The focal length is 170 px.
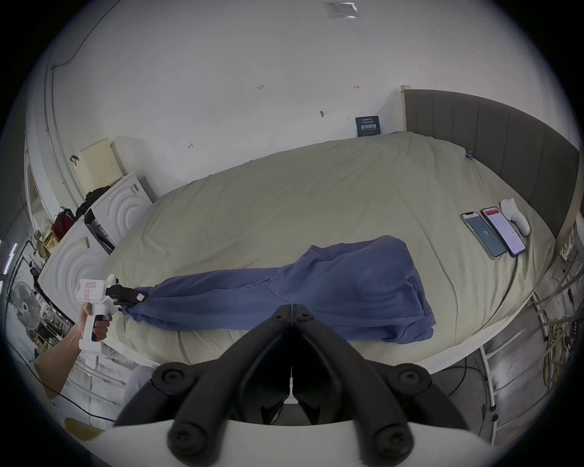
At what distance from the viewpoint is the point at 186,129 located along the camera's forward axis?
97.1 cm

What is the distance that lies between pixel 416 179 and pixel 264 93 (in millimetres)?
1017

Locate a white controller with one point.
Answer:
(516, 218)

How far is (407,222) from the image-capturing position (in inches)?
12.81

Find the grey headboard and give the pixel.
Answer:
(506, 141)

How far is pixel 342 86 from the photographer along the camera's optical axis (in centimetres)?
81.6

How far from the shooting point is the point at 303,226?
40.3cm

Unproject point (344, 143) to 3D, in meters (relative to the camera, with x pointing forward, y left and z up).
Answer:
(0.847, -0.291, 0.502)

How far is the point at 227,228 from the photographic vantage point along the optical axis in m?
0.482

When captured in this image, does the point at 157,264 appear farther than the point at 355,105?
No

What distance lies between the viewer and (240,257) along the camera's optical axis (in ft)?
1.240

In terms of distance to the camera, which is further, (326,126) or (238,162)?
(238,162)

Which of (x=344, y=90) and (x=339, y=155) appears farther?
(x=344, y=90)

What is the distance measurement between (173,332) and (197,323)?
0.084 metres

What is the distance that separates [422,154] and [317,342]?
2.572ft

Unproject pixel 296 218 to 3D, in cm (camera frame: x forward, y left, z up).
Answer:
(43.0, -1.1, 3.8)

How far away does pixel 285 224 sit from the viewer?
16.81 inches

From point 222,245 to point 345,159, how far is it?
0.575 meters

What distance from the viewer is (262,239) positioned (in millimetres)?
405
